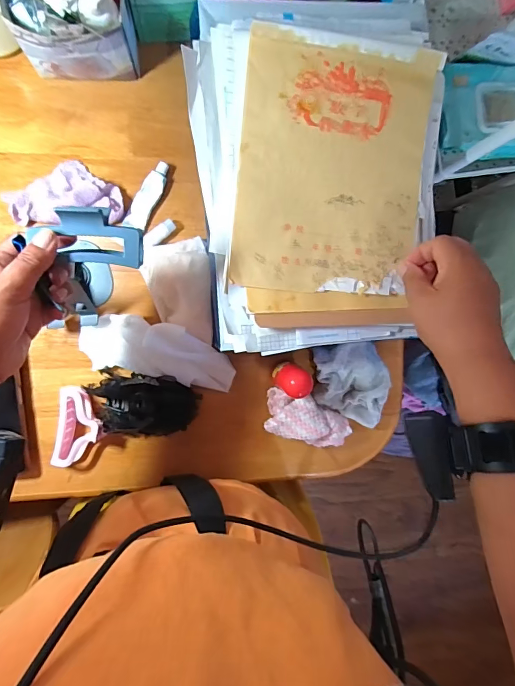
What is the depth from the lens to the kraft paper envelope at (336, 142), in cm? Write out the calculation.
Edge pixels: (348, 37), (308, 292)
Physical size parallel to the image plane: about 25.4 cm
Apparent size = sqrt((348 - 308)^2 + (292 - 37)^2) = 258 px
Focal length: about 390 px
Distance = focal length * physical size / apparent size = 390 * 25.4 / 258 = 38.4 cm
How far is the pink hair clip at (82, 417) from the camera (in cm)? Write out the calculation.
Edge pixels: (79, 386), (68, 467)
Physical size parallel to the image plane: about 10.0 cm
Apparent size = sqrt((79 - 68)^2 + (467 - 386)^2) = 82 px
Distance = focal length * physical size / apparent size = 390 * 10.0 / 82 = 47.6 cm
